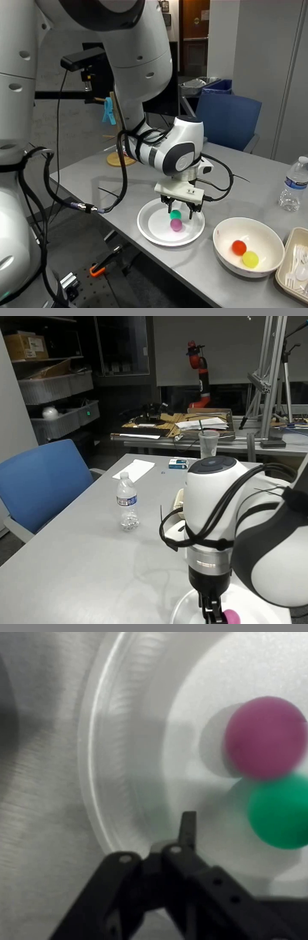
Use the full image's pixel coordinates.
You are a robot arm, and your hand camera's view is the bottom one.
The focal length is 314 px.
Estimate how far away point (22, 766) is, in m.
0.169
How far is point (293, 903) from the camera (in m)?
0.095
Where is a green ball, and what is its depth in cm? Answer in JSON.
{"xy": [288, 816], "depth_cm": 15.3}
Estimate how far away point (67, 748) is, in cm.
16.8
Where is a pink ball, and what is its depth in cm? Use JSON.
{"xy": [267, 736], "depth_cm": 13.9}
